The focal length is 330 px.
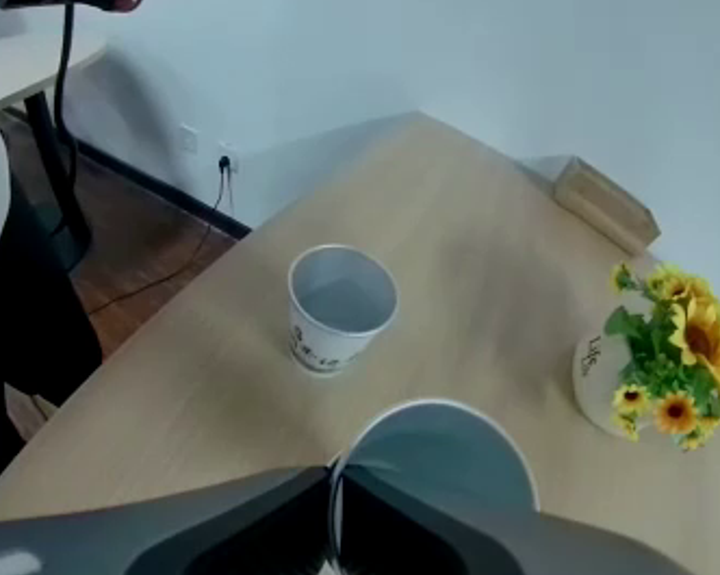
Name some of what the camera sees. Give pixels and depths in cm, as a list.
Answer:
- tan box [601,209]: 58.9 cm

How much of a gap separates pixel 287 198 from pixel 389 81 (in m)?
0.54

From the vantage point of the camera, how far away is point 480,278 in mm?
393

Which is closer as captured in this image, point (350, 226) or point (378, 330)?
point (378, 330)

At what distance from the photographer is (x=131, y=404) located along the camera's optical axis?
19.6 cm

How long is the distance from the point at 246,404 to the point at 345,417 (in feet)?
0.25

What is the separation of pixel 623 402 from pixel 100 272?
1562 mm

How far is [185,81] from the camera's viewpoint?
3.141ft

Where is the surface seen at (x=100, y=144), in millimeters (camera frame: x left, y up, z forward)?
(1389, 810, 1413)

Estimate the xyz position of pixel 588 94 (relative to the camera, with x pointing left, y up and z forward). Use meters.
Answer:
(-0.473, 0.399, 0.559)

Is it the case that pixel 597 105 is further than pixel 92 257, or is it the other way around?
pixel 92 257

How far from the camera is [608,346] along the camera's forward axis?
0.976 ft

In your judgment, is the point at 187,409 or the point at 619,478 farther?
the point at 619,478

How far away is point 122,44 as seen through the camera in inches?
36.97

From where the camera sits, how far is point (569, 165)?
644 mm

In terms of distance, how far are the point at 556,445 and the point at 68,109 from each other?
242.6 centimetres

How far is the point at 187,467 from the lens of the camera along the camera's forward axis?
0.601 feet

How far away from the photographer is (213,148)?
3.643ft
